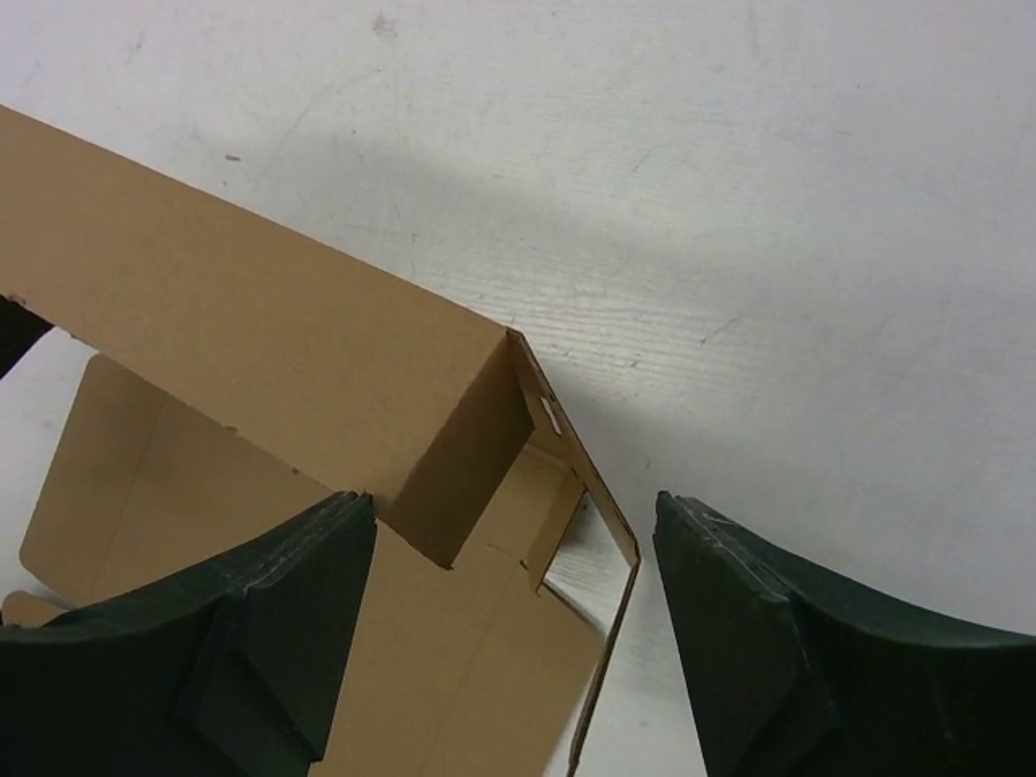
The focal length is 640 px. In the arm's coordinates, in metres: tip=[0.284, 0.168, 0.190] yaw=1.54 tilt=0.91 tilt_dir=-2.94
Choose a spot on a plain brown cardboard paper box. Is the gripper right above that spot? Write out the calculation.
Plain brown cardboard paper box: pixel (271, 373)
Spot straight below the gripper: (611, 426)
Offset right in the picture ≈ -0.063 m
Offset up in the picture ≈ 0.022 m
Picture right, in the arm's axes = (cos(yaw), sin(yaw)) = (cos(1.54), sin(1.54)) = (0.031, 1.000)
Picture up, in the arm's axes = (-sin(yaw), cos(yaw)) = (-1.000, 0.031)
Move = offset right × picture right + offset up × picture up = -0.063 × (0.031, 1.000) + 0.022 × (-1.000, 0.031) = (-0.024, -0.062) m
New position = tip + move = (0.284, 0.168) + (-0.024, -0.062) = (0.260, 0.106) m
Distance to move = √((-0.024)² + (-0.062)²) = 0.066 m
Lined up (within 0.02 m)? 0.066 ≥ 0.02, so no
